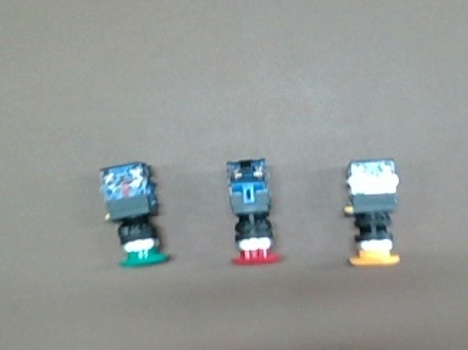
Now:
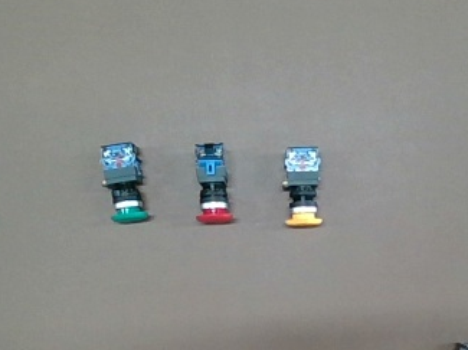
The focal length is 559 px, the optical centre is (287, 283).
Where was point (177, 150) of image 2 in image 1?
[203, 168]
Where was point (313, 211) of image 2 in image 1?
[387, 246]
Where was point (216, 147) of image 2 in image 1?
[256, 165]
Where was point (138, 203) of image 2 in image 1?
[154, 243]
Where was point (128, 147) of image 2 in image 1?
[137, 168]
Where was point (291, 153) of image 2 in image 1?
[357, 168]
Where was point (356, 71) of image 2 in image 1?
[442, 50]
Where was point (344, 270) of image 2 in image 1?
[428, 318]
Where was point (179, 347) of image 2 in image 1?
out of view
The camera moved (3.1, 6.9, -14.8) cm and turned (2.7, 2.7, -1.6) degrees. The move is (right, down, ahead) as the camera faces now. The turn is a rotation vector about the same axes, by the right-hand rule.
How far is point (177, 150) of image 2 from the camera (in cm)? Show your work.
Same point in image 1: (203, 168)
Lens distortion: small
Without the rotation = (203, 168) rotated by (-2.7, -2.7, 1.6) degrees = (180, 192)
Disparity in y = 192 − 150 = 42 px
Pixels from centre = 192 − 283 = -91 px
Depth = (focal length × move down − pixels from centre × move ahead) ÷ disparity = (559 × 6.9 − (-91) × (-14.8)) ÷ 42 = (3857.1 − 1346.8) ÷ 42 = 2510.3 ÷ 42 = 59.8 cm
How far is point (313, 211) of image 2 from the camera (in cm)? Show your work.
Same point in image 1: (387, 246)
Lens distortion: small
Without the rotation = (387, 246) rotated by (-2.7, -2.7, 1.6) degrees = (360, 275)
Disparity in y = 275 − 211 = 64 px
Pixels from centre = 275 − 283 = -8 px
Depth = (focal length × move down − pixels from centre × move ahead) ÷ disparity = (559 × 6.9 − (-8) × (-14.8)) ÷ 64 = (3857.1 − 118.4) ÷ 64 = 3738.7 ÷ 64 = 58.4 cm
